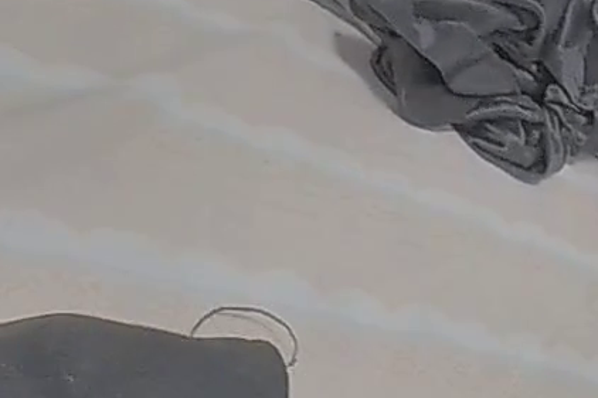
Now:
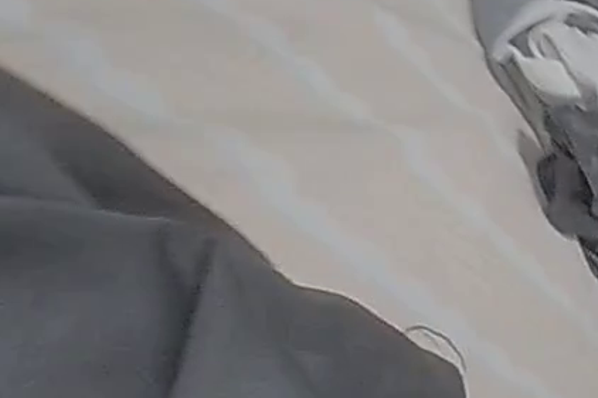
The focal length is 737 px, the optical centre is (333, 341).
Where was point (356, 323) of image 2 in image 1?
[84, 343]
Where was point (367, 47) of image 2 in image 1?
[79, 4]
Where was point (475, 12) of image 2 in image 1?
out of view
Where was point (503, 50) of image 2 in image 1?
out of view
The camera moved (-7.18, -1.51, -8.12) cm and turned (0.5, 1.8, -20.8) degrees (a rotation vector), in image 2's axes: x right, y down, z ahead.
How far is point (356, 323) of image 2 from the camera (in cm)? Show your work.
In image 1: (84, 343)
Lens distortion: too large to triangulate
Estimated depth: about 25.2 cm
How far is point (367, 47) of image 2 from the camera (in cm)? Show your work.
In image 1: (79, 4)
Lens distortion: too large to triangulate
Estimated depth: about 34.8 cm
